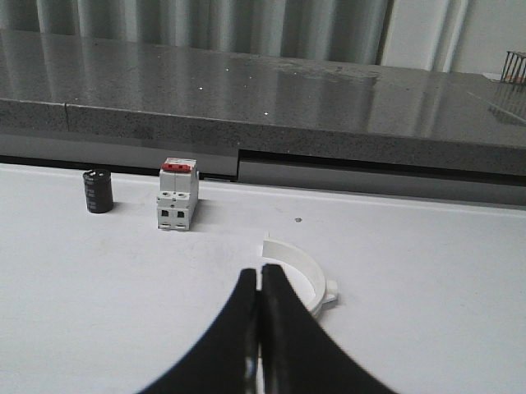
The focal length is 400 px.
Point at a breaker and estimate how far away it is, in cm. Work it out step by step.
Pixel: (177, 197)
Endpoints: (174, 229), (180, 158)
Apparent span = √((180 - 174)² + (229 - 158)²) = 71 px
Actual span ≈ 8.3 cm
Distance from the camera = focal length · actual span / apparent span = 400 · 8.3 / 71 = 46.8 cm
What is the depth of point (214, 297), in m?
0.376
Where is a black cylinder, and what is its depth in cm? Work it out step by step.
Pixel: (97, 180)
Endpoints: (96, 169), (100, 212)
Apparent span = √((100 - 96)² + (212 - 169)²) = 43 px
Actual span ≈ 5.3 cm
Distance from the camera = focal length · actual span / apparent span = 400 · 5.3 / 43 = 49.3 cm
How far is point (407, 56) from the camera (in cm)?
108.3
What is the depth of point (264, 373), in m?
0.103
